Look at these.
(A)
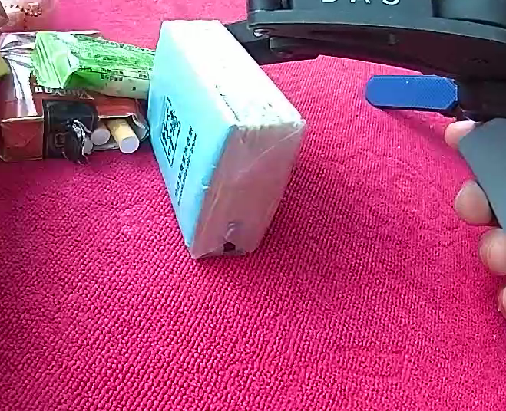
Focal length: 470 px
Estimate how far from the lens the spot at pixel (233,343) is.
around 12.4 cm
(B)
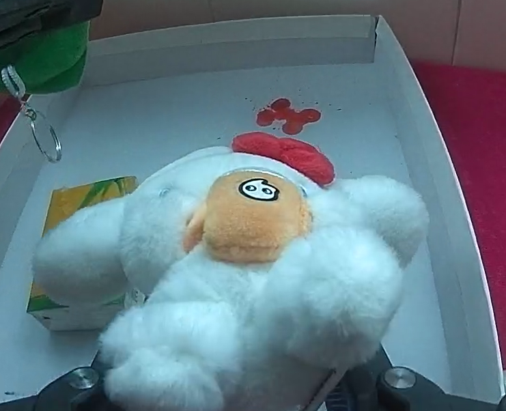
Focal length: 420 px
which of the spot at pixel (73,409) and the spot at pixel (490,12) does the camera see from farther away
the spot at pixel (490,12)
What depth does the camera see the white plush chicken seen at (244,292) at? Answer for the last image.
around 7.7 cm
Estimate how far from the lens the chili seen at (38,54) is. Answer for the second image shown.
around 12.2 cm
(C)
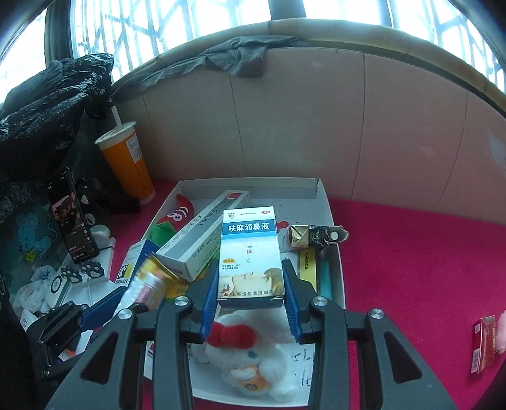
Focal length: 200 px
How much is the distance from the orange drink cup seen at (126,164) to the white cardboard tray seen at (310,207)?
around 33.7 cm
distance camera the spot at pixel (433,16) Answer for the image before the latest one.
around 27.6 cm
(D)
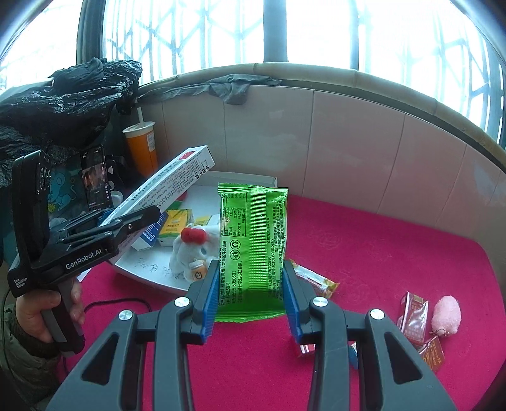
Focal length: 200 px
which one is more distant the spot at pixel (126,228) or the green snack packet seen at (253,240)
the spot at pixel (126,228)
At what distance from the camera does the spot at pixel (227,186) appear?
around 13.5 cm
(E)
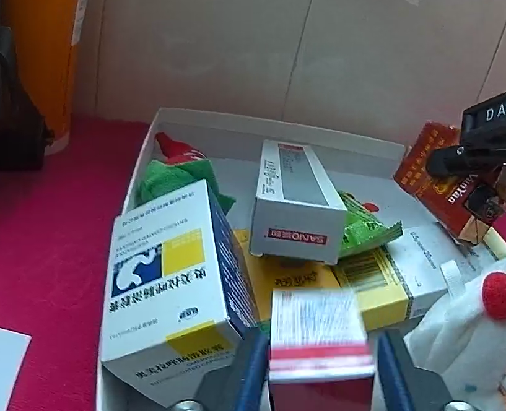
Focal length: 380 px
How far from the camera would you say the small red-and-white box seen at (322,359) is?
around 10.0 cm
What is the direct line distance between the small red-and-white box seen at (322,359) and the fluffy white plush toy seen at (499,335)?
around 8.1 cm
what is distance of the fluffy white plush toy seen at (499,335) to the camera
around 12.2 cm
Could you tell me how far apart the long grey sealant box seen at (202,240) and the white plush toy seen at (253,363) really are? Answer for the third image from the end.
around 13.3 cm
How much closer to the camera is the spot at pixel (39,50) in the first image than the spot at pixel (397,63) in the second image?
7.7 cm
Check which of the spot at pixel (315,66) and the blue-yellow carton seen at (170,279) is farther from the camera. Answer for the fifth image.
the spot at pixel (315,66)
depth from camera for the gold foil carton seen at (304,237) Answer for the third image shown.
around 16.6 cm
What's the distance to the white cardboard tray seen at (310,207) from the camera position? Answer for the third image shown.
around 30.7 cm
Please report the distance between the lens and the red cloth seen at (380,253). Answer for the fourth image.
around 30.9 cm
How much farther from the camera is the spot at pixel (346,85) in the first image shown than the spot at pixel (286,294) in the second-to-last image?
16.7 cm
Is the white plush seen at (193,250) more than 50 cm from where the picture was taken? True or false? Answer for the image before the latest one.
false
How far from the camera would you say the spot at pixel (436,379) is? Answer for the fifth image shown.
around 8.2 cm
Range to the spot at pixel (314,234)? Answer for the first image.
around 16.4 cm
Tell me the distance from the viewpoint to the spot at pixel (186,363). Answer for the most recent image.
around 12.4 cm
